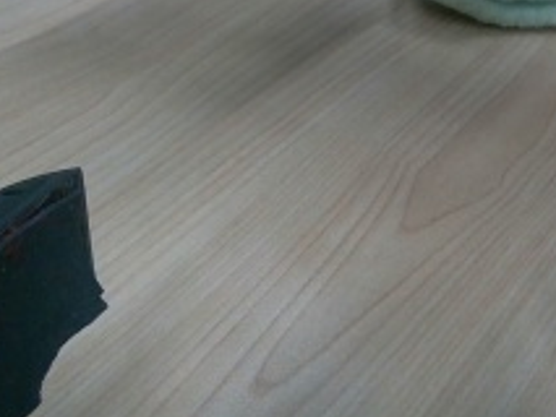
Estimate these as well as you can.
In three-dimensional space, how far apart are pixel (288, 327) and pixel (3, 160)? [cm]

12.3

From the camera, how far is pixel (24, 136)? [cm]

21.0

As seen in the photo, which lies farther from the camera: pixel (288, 327) or pixel (215, 152)?

pixel (215, 152)

Which is nearer in depth, pixel (288, 142) or pixel (275, 269)?

pixel (275, 269)

Next: pixel (3, 160) or pixel (116, 355), which is closer to the camera?

pixel (116, 355)

